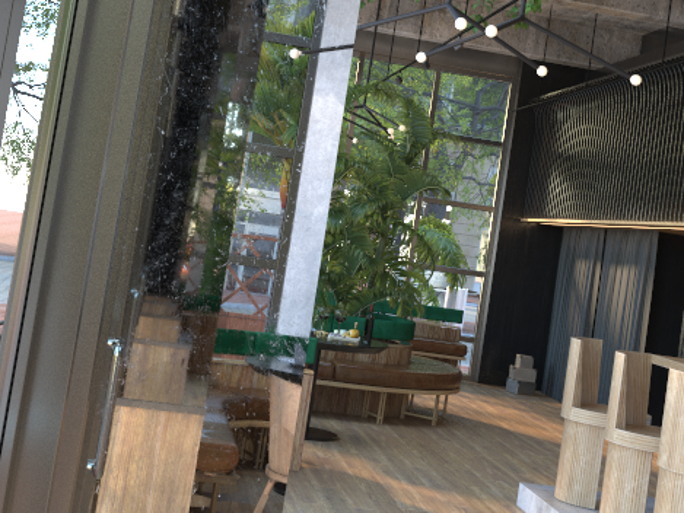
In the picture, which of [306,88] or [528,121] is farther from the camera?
[528,121]

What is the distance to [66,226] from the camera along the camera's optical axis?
5.30 feet

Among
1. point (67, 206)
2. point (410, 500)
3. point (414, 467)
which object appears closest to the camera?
point (67, 206)

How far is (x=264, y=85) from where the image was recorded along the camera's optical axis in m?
2.43

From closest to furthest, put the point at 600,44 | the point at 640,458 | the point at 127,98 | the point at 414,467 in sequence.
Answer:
the point at 127,98, the point at 640,458, the point at 414,467, the point at 600,44

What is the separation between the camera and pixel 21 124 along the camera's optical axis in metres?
1.21

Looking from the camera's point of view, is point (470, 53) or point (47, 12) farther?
point (470, 53)

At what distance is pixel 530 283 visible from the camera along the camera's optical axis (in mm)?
15891

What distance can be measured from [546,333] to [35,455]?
47.9 ft

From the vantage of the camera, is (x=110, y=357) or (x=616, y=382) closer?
(x=110, y=357)

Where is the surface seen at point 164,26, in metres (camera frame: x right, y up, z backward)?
(-0.33, 0.43, -2.40)

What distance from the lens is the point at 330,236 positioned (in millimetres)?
12084

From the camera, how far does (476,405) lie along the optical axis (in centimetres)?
1346

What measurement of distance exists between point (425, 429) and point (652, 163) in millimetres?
3186

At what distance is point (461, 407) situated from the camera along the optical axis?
13.2m

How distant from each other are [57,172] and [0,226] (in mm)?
360

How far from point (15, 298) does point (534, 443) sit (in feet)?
33.3

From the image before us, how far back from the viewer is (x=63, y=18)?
4.66 ft

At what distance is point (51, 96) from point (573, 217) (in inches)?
500

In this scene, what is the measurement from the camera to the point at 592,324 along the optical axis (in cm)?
1418

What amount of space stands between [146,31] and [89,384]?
636mm

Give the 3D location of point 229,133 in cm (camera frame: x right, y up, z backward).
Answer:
(-21, 23, -243)

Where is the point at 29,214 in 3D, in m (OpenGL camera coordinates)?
(-0.34, 0.05, -1.43)
